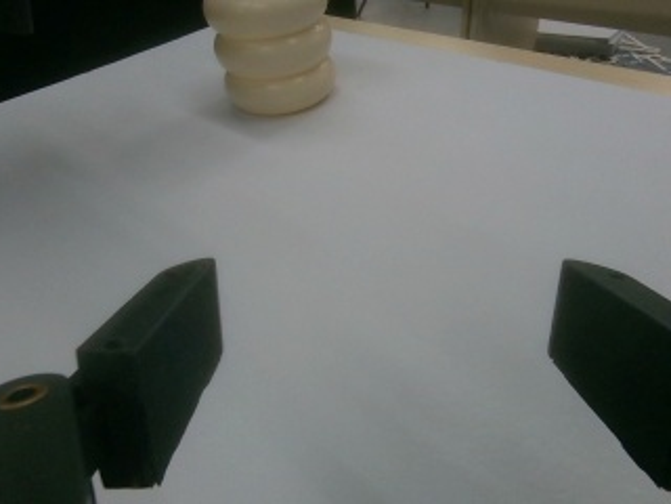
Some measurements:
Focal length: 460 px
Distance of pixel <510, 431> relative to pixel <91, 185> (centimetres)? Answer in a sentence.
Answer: Taking depth into account, pixel <91, 185> and pixel <510, 431> are 33.1 centimetres apart.
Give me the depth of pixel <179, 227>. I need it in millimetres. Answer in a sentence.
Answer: Looking through the camera, pixel <179, 227> is about 301 millimetres away.
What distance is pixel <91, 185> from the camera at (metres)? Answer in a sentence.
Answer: The camera is separated from pixel <91, 185> by 0.350 metres.
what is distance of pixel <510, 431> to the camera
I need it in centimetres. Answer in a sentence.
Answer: The depth of pixel <510, 431> is 18.1 centimetres.
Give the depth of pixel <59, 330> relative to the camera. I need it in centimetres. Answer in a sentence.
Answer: Along the camera's viewing axis, pixel <59, 330> is 24.6 centimetres out.
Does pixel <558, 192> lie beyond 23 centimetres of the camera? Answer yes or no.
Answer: Yes.
